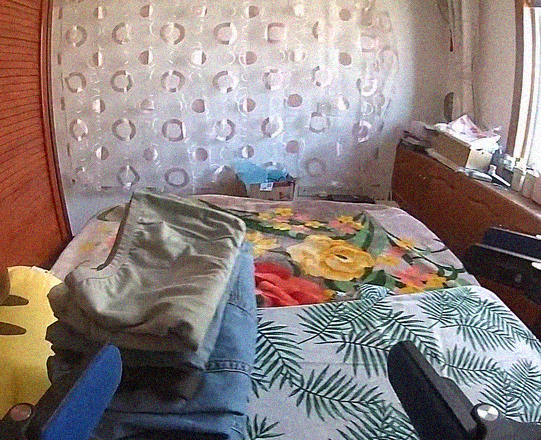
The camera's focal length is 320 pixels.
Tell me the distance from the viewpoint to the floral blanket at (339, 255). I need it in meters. about 1.08 meters
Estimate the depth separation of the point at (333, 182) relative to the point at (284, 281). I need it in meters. about 1.17 meters
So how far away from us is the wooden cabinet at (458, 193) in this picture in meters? about 1.57 meters
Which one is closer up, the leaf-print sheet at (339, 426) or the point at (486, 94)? the leaf-print sheet at (339, 426)
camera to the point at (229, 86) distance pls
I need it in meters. about 1.78 meters
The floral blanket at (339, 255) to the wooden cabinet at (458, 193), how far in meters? about 0.99 meters
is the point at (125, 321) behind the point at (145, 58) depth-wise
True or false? false
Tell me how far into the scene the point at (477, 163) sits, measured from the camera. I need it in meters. about 1.54 meters
